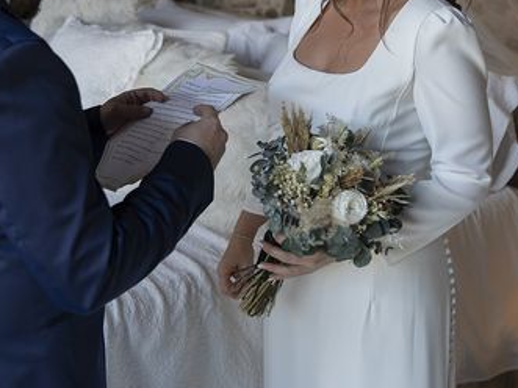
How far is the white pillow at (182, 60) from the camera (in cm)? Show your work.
Edge pixels: (134, 86), (236, 61)
True size ≈ 35.5 cm
Size in pixels = √((236 − 134)² + (86 − 61)²) = 105 px
Focal length ≈ 960 px
Distance from the camera = focal length × true size ÷ size in pixels = 960 × 35.5 ÷ 105 = 324.6 cm
